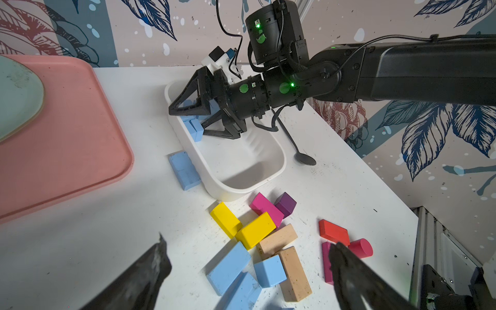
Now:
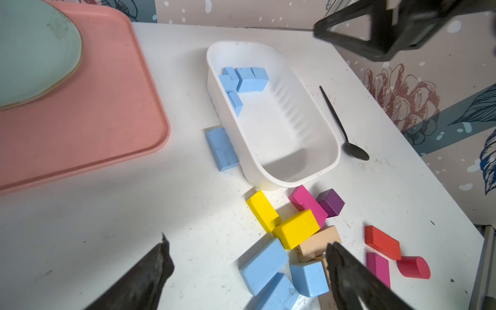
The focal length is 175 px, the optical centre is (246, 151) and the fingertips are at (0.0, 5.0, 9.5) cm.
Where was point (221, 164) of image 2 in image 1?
[184, 184]
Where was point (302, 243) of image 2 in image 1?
[262, 242]
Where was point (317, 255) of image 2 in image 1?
[277, 251]
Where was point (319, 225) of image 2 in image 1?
[276, 224]
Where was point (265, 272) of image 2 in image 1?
[229, 273]
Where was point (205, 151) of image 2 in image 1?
[169, 174]
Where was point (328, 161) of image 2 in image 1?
[278, 168]
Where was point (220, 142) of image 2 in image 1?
[182, 164]
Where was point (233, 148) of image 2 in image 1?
[195, 168]
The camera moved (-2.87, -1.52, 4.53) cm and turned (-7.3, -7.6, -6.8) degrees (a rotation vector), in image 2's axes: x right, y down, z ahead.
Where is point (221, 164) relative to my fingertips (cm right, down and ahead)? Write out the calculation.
Match in image 1: (184, 184)
Lens distortion: small
Without the rotation = (184, 184) rotated by (7.3, 7.6, 6.8) degrees = (208, 155)
Disparity in x = 208 − 221 = -13 px
Pixels from centre = 208 − 246 = -38 px
Depth = (focal length × move right − pixels from centre × move ahead) / disparity = (175 × (-2.87) − (-38) × 4.53) / (-13) = (-502.25 − (-172.14)) / (-13) = -330.11 / (-13) = 25.4 cm
Right of the camera = (x − centre x) × depth / focal length = (221 − 246) × 25.4 / 175 = -3.6 cm
Down from the camera = (y − centre y) × depth / focal length = (164 − 151) × 25.4 / 175 = 1.9 cm
From the fingertips = (right, down, depth) − fingertips = (-3.6, 1.9, 25.4) − (0.0, 5.0, 9.5) = (-3.6, -3.1, 15.9) cm
Would the fingertips close on that exact spot? no
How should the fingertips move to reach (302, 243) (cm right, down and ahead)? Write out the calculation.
Match in image 1: (262, 242)
Lens distortion: small
Without the rotation = (262, 242) rotated by (7.3, 7.6, 6.8) degrees = (275, 219)
Disparity in x = 275 − 302 = -27 px
Pixels from centre = 275 − 246 = 29 px
Depth = (focal length × move right − pixels from centre × move ahead) / disparity = (175 × (-2.87) − 29 × 4.53) / (-27) = (-502.25 − 131.37) / (-27) = -633.62 / (-27) = 23.5 cm
Right of the camera ≈ 7.5 cm
Down from the camera ≈ 11.6 cm
From the fingertips = (right, down, depth) − fingertips = (7.5, 11.6, 23.5) − (0.0, 5.0, 9.5) = (7.5, 6.6, 14.0) cm
Would the fingertips close on that exact spot? no
